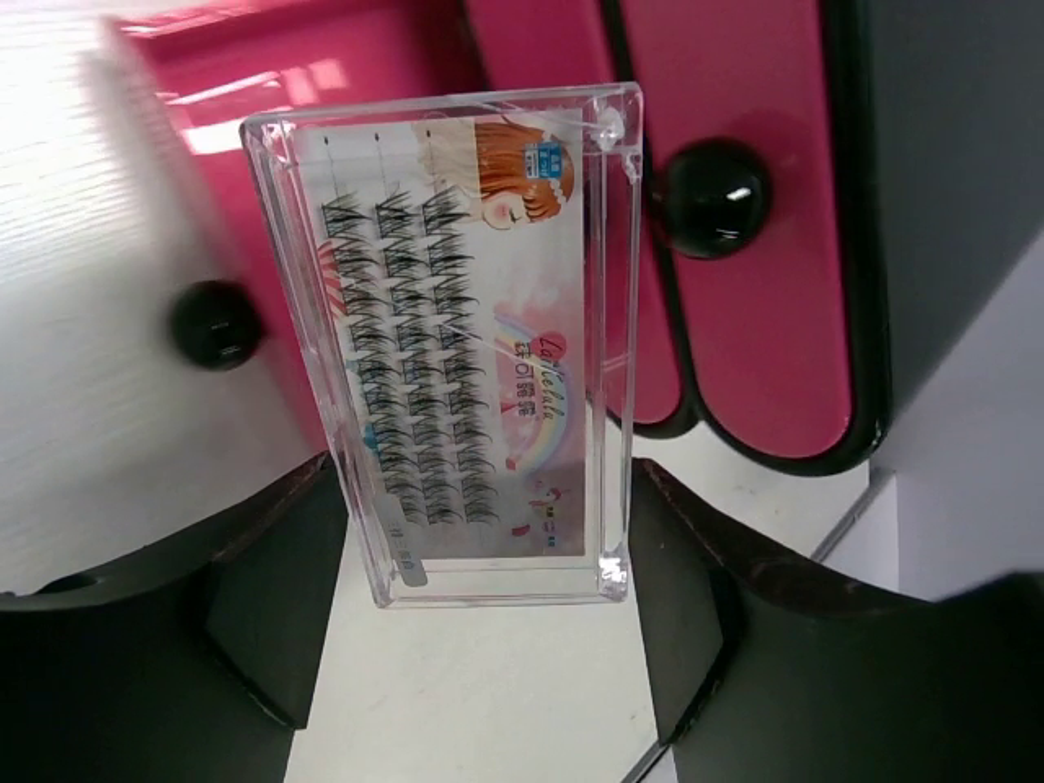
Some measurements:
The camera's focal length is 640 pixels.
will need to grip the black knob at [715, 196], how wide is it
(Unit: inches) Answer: 1.1 in.
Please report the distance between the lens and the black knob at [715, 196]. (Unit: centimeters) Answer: 15.7 cm.
